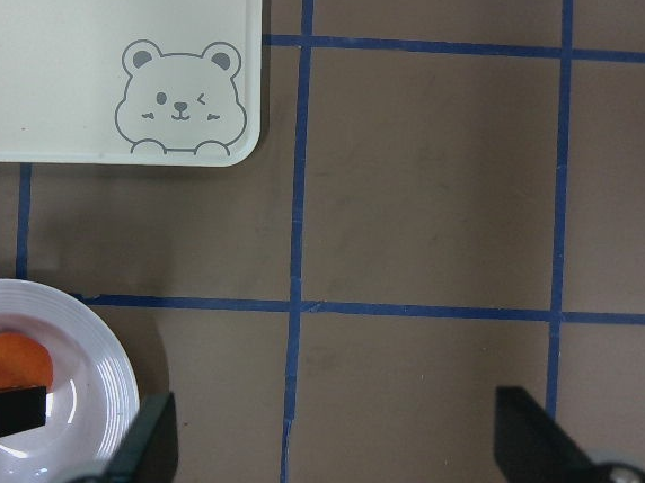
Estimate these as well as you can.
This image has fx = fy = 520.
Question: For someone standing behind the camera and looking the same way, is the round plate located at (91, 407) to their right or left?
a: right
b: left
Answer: b: left

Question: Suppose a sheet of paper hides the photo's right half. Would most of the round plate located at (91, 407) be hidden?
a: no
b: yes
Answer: a: no

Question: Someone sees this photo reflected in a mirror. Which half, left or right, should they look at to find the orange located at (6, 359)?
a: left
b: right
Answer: b: right

